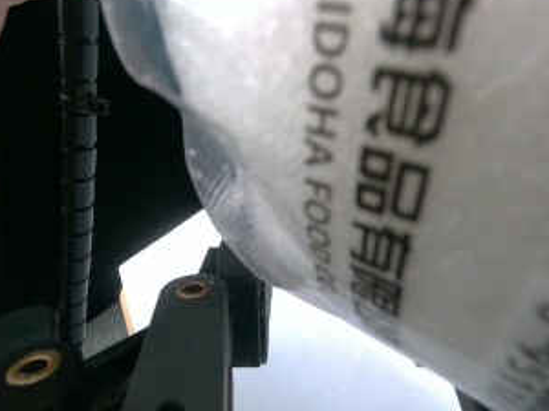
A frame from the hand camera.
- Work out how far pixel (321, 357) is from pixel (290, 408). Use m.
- Estimated: 0.04 m.
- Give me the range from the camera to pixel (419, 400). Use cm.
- Approximately 21 cm.
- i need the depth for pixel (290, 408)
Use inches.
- About 9 in.
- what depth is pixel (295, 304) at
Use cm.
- I'd say 29 cm.
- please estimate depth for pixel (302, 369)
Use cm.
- Roughly 25 cm.
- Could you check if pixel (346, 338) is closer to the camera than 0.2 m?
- No
